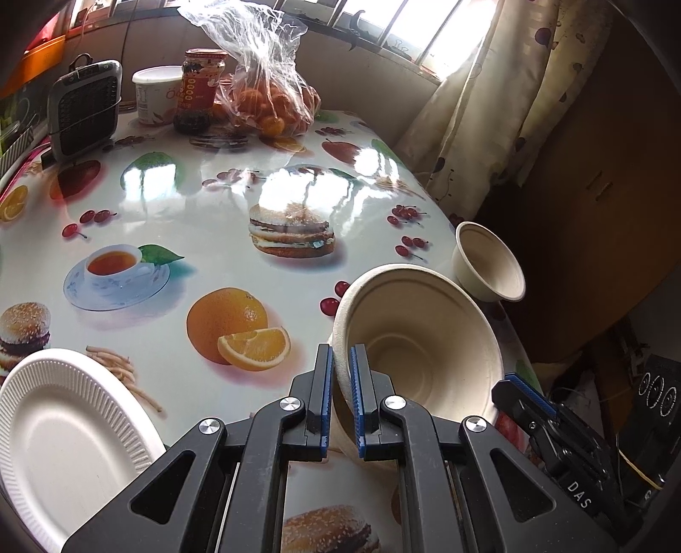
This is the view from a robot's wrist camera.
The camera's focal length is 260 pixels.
| farther object (point (344, 391) | point (275, 378)) | Point (275, 378). |
| closer to viewer point (209, 217) vs point (167, 328) | Point (167, 328). |
| nearer item, point (500, 142) vs point (253, 290) | Point (253, 290). |
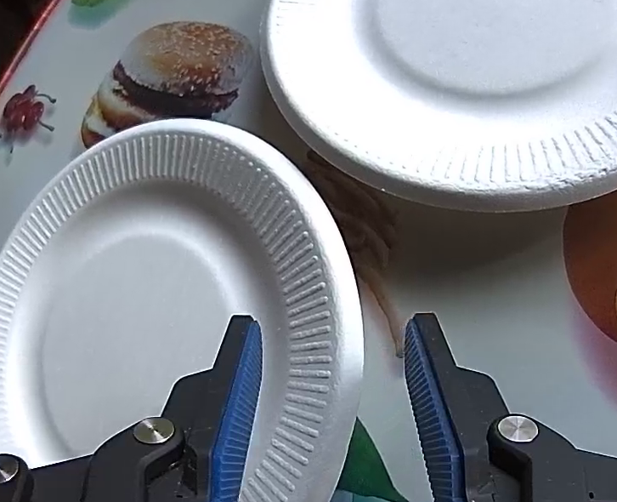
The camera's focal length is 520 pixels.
| farther object (point (201, 78) | point (410, 418)) | Point (201, 78). |
| closer to viewer point (355, 72) vs point (247, 499) | Point (247, 499). |
| nearer item, point (551, 179) vs point (337, 245) | Point (551, 179). |
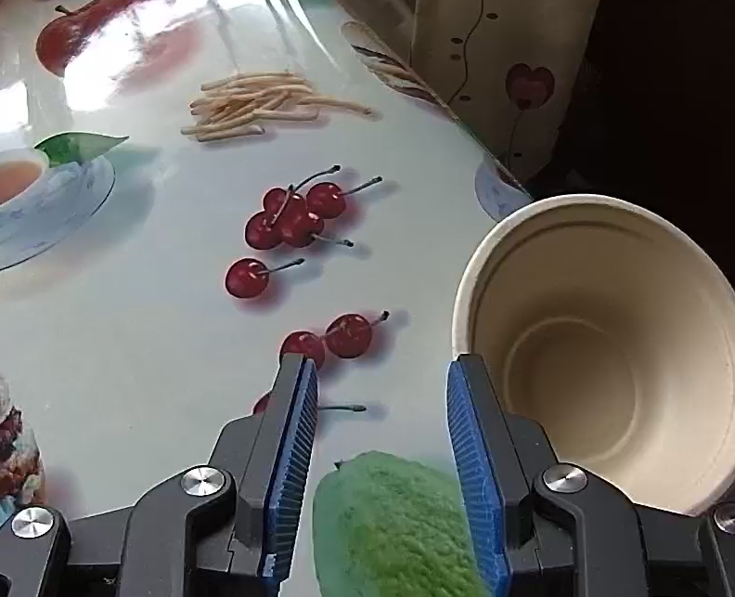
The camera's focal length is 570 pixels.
| farther object (point (45, 400) | point (592, 439)) | Point (592, 439). |
| closer to viewer point (34, 530) vs point (524, 337) | Point (34, 530). |
